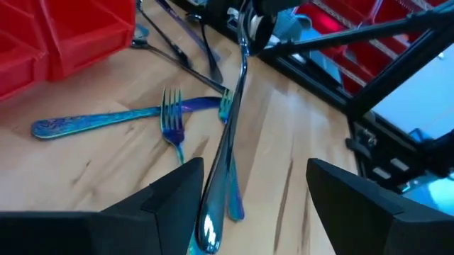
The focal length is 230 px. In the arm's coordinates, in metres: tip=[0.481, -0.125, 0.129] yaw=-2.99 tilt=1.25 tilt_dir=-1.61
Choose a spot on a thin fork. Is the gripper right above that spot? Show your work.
Thin fork: at (235, 209)
Going straight down, the gripper lands at: (168, 254)
Offset right in the picture ≈ 0.057 m
Offset up in the picture ≈ 0.050 m
Picture right, in the arm's axes = (cos(yaw), sin(yaw)) = (cos(-2.99), sin(-2.99)) = (-0.989, -0.151)
Picture up, in the arm's axes = (-sin(yaw), cos(yaw)) = (0.151, -0.989)
Move = offset right · picture right + offset up · picture up = 0.057 · (-0.989, -0.151) + 0.050 · (0.151, -0.989) = (-0.049, -0.058) m
Goal = tip + move = (0.481, -0.125) + (-0.049, -0.058) = (0.432, -0.183) m
Distance to move = √((-0.049)² + (-0.058)²) = 0.076 m
Lined up (within 0.02 m)? 0.076 ≥ 0.02, so no
